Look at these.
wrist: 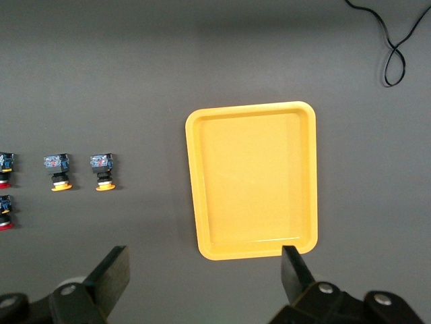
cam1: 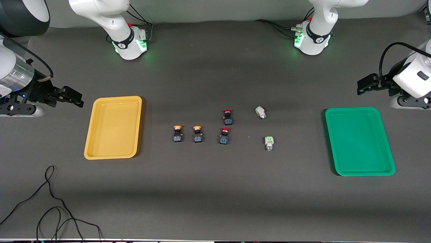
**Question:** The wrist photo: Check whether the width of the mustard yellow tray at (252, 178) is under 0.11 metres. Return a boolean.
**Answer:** false

